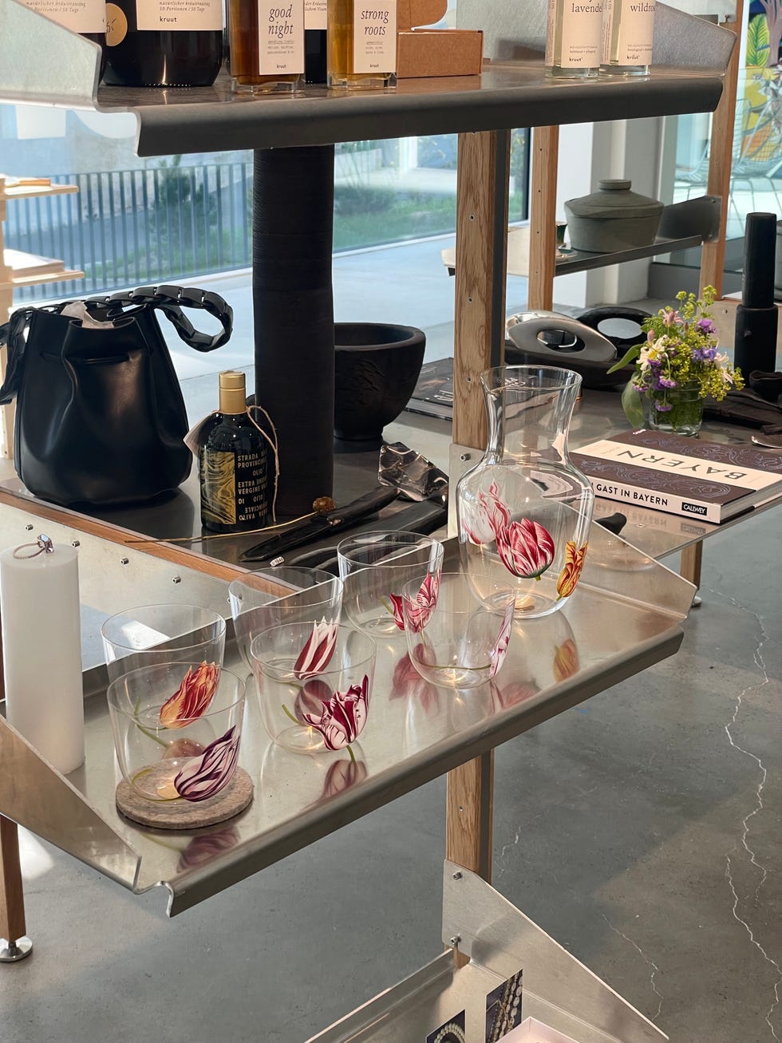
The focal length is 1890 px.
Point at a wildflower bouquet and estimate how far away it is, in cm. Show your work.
Position in the image: (681, 364)
Edge pixels: (670, 430), (691, 293)
Size in pixels = sqrt((691 - 670)^2 + (430 - 293)^2) = 139 px
Physical size: about 18.6 cm
Depth = focal length * physical size / size in pixels = 1890 * 18.6 / 139 = 252.9 cm
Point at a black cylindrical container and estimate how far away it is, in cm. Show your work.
Position in the image: (296, 314)
Edge pixels: (290, 148), (302, 511)
Size in pixels = sqrt((302 - 290)^2 + (511 - 148)^2) = 363 px
Physical size: about 38.3 cm
Depth = focal length * physical size / size in pixels = 1890 * 38.3 / 363 = 199.4 cm
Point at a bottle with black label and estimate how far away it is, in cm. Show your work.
Position in the image: (234, 465)
Edge pixels: (230, 369), (234, 530)
Size in pixels = sqrt((234 - 230)^2 + (530 - 369)^2) = 161 px
Physical size: about 17.1 cm
Depth = focal length * physical size / size in pixels = 1890 * 17.1 / 161 = 200.7 cm
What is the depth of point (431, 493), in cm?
213.8
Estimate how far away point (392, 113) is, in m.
1.481
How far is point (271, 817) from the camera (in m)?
1.477
